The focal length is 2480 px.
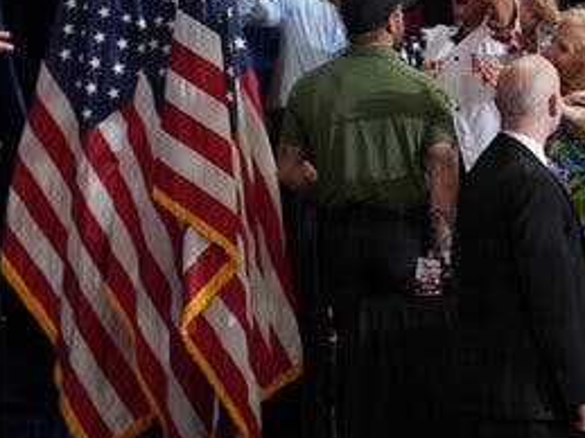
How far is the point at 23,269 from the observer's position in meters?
9.63

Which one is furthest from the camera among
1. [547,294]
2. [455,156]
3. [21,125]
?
[21,125]

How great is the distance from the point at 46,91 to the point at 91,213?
1.77ft

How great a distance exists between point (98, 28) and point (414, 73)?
1291mm

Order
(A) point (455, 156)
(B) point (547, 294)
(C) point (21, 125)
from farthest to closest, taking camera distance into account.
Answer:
(C) point (21, 125) > (A) point (455, 156) > (B) point (547, 294)

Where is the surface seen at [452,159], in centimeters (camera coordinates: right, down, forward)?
(58, -22, 900)

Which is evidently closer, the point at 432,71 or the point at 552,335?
the point at 552,335

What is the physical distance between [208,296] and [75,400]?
818 mm

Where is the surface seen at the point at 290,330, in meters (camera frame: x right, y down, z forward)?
(-0.01, 0.42, 9.31)

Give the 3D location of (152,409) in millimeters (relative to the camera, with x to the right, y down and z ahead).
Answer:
(-536, 731, 9501)

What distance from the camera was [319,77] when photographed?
919 centimetres

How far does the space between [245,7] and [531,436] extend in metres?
4.02

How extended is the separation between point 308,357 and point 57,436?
6.52 ft

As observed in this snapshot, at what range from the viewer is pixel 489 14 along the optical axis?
1016 centimetres

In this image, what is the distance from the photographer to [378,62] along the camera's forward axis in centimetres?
915

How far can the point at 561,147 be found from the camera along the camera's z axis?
30.2ft

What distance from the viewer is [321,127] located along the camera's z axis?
913cm

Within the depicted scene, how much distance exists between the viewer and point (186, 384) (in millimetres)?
9362

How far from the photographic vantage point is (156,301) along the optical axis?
9371mm

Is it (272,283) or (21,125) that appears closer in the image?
(272,283)

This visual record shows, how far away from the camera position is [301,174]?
9.41m

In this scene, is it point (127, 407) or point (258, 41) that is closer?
point (127, 407)

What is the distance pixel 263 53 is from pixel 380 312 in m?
2.97
